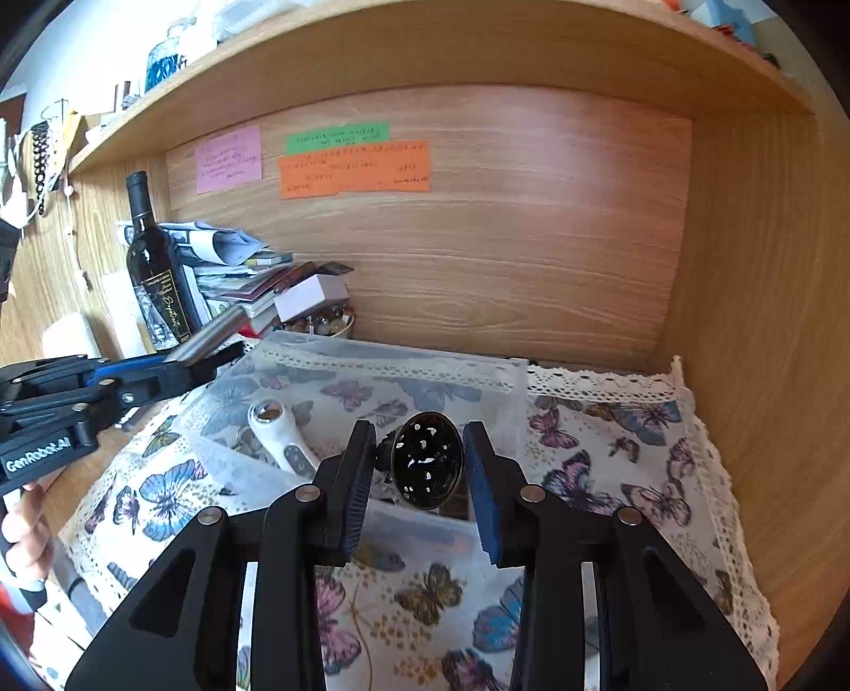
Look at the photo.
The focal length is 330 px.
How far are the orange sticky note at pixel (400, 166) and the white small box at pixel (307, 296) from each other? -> about 190 mm
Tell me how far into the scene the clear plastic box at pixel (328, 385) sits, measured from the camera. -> about 366 mm
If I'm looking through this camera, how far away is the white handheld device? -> about 258 mm
